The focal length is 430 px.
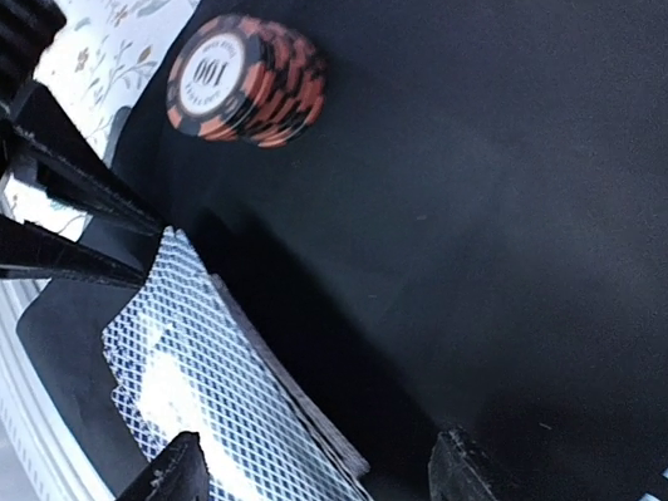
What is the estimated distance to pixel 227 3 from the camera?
16.1cm

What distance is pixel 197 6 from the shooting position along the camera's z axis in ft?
0.562

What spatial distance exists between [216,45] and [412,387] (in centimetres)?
11.6

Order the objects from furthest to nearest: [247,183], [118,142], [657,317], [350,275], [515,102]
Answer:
[118,142] > [247,183] > [350,275] > [515,102] > [657,317]

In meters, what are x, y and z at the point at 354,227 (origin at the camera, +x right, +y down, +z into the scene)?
(0.006, -0.007, 0.127)

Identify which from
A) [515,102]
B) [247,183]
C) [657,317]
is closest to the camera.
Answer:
[657,317]

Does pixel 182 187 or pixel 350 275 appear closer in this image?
pixel 350 275

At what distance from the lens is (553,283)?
9.9cm

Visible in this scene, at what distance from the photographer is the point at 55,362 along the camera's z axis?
0.181 metres

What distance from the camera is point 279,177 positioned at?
142 millimetres

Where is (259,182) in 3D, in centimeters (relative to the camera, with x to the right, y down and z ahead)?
(-2.6, -2.4, 14.6)

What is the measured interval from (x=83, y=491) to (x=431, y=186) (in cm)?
26.3

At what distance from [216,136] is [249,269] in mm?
49

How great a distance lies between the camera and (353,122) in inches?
5.09

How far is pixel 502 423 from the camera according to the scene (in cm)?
10.3

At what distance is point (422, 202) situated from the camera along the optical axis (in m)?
0.118

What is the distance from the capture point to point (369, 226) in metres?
0.125

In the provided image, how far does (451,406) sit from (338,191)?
2.82 inches

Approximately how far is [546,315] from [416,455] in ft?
0.177

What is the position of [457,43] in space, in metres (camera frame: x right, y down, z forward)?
(0.037, -0.061, 0.113)

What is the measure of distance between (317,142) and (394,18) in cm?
4.9

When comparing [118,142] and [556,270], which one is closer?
[556,270]

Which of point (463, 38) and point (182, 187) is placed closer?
point (463, 38)
